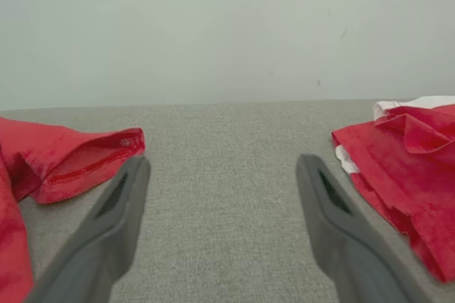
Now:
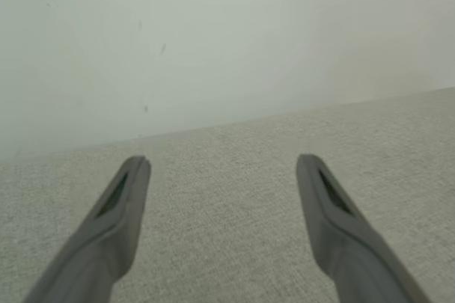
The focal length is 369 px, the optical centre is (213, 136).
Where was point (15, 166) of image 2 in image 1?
[269, 102]
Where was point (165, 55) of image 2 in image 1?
[352, 36]
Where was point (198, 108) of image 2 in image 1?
[372, 83]
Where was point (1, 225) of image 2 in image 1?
[277, 129]
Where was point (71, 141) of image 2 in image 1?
[267, 99]
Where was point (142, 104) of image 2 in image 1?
[326, 75]
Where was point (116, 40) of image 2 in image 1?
[315, 21]
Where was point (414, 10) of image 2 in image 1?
out of view
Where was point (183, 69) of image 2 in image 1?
[365, 48]
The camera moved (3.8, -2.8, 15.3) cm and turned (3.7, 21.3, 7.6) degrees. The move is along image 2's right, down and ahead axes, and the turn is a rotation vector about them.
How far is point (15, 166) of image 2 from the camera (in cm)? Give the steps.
In image 1: (269, 102)
Lens distortion: small
Without the rotation = (269, 102) rotated by (-3.7, -21.3, -7.6) degrees = (127, 128)
Disparity in x = 127 - 15 = 112 px
Pixels from centre = 127 - 213 = -86 px
Depth = (focal length * move right - pixels from centre * move ahead) / disparity = (369 * 3.8 - (-86) * 15.3) / 112 = (1402.2 - (-1315.8)) / 112 = 2718 / 112 = 24.3 cm
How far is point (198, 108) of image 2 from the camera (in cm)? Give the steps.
In image 1: (372, 83)
Lens distortion: small
Without the rotation = (372, 83) rotated by (-3.7, -21.3, -7.6) degrees = (220, 100)
Disparity in x = 220 - 198 = 22 px
Pixels from centre = 220 - 213 = 7 px
Depth = (focal length * move right - pixels from centre * move ahead) / disparity = (369 * 3.8 - 7 * 15.3) / 22 = (1402.2 - 107.1) / 22 = 1295.1 / 22 = 58.9 cm
